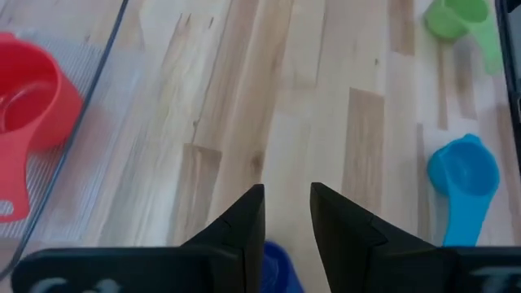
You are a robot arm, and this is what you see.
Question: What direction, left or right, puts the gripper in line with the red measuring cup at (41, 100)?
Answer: left

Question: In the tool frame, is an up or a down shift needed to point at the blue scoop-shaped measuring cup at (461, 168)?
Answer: down

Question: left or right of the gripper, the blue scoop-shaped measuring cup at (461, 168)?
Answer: right

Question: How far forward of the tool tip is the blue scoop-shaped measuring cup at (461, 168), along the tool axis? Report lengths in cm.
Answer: 18.7 centimetres

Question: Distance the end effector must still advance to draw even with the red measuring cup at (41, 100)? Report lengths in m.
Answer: 0.157 metres

